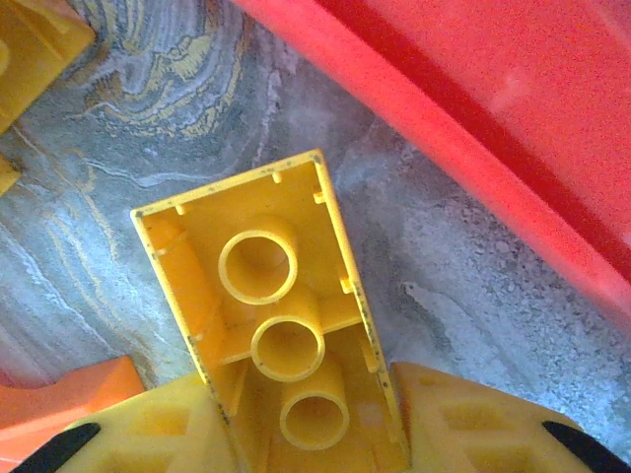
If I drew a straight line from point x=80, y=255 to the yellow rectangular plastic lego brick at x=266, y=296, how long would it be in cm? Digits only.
4.7
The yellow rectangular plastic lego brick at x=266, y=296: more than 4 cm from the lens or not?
Yes
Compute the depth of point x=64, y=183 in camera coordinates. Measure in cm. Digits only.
8.1
